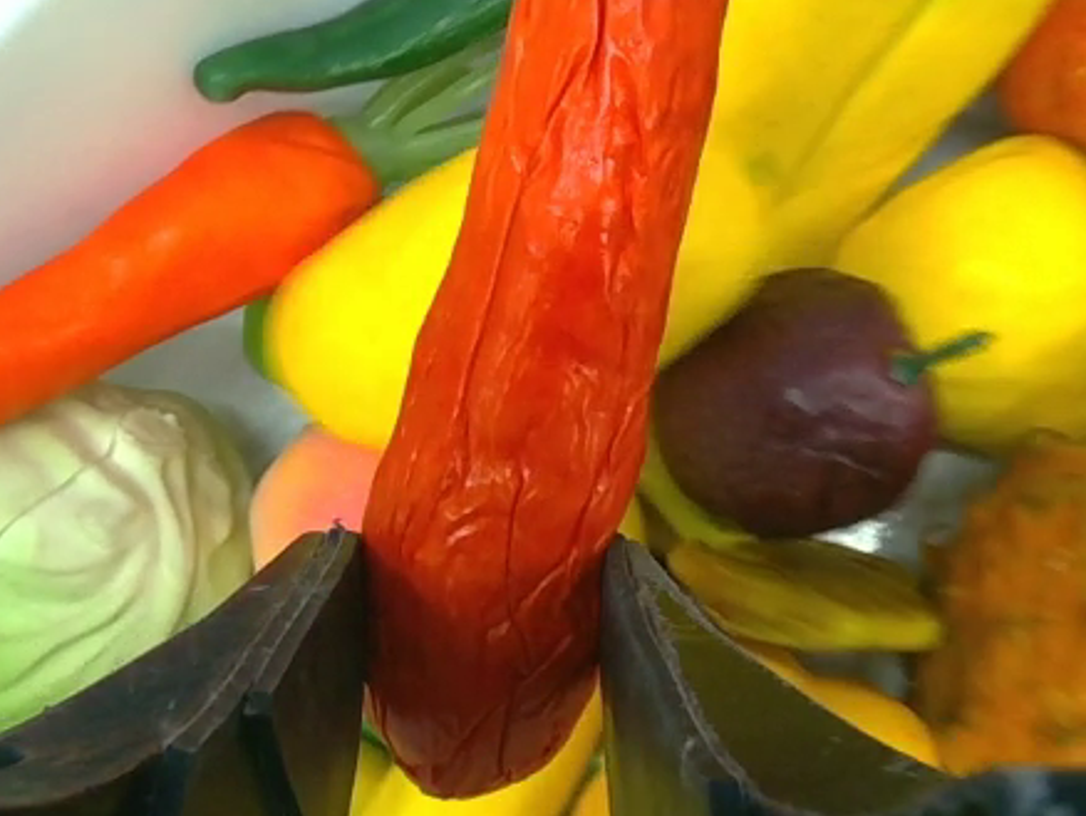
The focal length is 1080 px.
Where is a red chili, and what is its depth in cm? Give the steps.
Position in the image: (512, 460)
Edge pixels: (444, 280), (662, 327)
Apparent size = √((662 - 444)² + (327 - 280)²) = 223 px
Physical size ≈ 2.6 cm
Depth = focal length · physical size / apparent size = 1080 · 2.6 / 223 = 12.6 cm
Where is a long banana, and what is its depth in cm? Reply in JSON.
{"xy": [978, 16], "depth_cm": 22.0}
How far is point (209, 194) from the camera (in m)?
0.247
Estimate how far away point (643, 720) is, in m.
0.084
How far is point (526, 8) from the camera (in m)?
0.121
